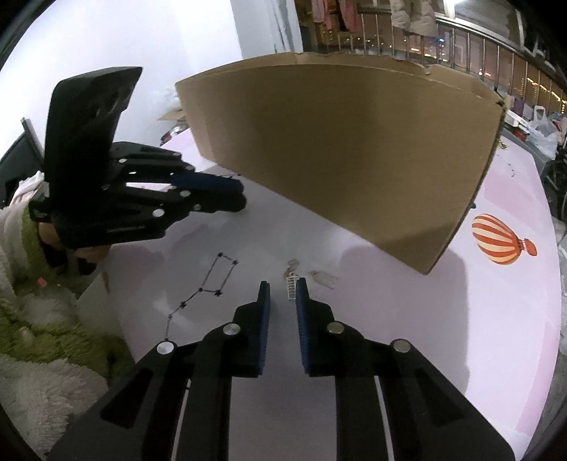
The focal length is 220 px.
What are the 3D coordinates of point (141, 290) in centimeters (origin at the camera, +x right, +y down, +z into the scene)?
(-11.5, 4.6, 14.9)

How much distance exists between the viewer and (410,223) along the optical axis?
0.350 feet

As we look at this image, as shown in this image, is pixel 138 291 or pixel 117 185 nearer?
pixel 117 185

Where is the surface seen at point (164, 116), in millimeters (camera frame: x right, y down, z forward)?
(-793, -810, 1171)

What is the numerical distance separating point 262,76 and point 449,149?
0.355 feet

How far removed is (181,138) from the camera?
364 mm

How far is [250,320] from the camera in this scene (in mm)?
83

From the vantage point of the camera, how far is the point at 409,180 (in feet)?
0.30

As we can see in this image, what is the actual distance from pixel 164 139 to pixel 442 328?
141.7 cm

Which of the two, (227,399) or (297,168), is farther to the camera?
(297,168)

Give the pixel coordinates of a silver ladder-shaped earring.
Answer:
(291,285)

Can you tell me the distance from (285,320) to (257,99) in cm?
14.1

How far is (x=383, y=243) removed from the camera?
0.445 feet

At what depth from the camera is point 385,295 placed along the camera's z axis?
0.12 metres

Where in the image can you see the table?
(408, 337)

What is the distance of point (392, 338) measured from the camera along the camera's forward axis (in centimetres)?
10.1

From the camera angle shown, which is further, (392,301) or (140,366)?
(392,301)

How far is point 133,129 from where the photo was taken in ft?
3.64

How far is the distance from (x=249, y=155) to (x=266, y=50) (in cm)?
136.8
